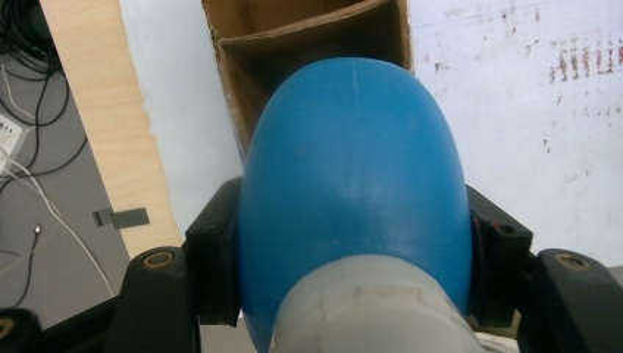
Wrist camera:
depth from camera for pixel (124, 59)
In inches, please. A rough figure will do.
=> About 13 in from the camera.
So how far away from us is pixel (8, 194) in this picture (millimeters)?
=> Pixel (8, 194) sits about 1067 mm away.
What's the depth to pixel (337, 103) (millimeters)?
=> I'd say 78 mm.
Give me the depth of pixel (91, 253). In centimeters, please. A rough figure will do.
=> 112 cm from the camera.
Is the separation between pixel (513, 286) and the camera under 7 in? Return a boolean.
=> True
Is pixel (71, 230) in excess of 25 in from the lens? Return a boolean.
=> True
